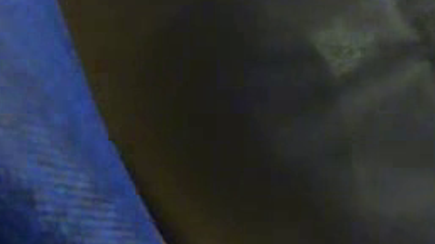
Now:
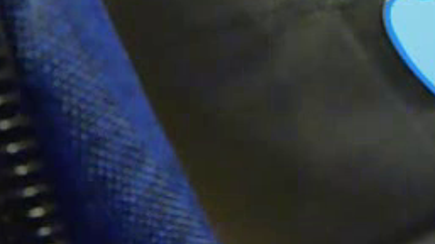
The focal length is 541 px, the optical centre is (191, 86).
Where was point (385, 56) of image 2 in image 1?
out of view
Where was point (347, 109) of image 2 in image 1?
[411, 167]
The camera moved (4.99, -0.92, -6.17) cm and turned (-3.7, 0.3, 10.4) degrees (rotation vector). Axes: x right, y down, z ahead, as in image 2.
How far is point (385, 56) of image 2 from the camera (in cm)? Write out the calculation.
Match in image 1: out of view, so can't triangulate
Depth by eye ≈ 49.9 cm
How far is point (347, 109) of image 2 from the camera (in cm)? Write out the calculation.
Match in image 1: (411, 167)
Lens distortion: too large to triangulate
Depth by eye ≈ 52.3 cm
